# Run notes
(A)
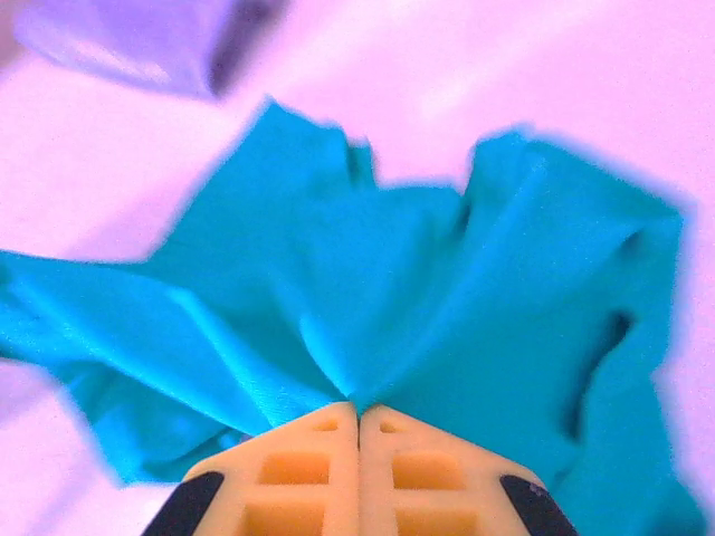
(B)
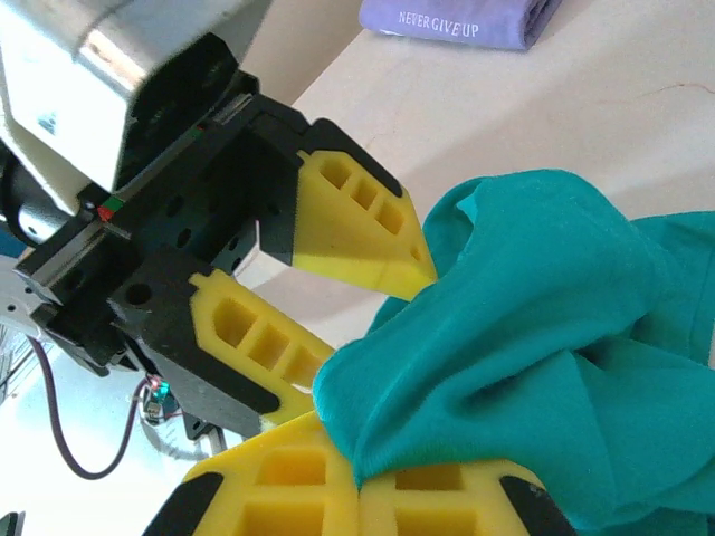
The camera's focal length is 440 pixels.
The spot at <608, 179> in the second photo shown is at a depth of 30.9 centimeters.
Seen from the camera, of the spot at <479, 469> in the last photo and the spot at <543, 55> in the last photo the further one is the spot at <543, 55> in the last photo.
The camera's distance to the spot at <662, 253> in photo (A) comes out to 26.2 centimeters.
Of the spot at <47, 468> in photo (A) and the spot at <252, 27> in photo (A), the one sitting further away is the spot at <252, 27> in photo (A).
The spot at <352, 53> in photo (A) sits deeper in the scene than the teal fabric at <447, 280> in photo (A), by 11.6 centimeters.
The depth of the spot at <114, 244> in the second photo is 12.1 centimeters.
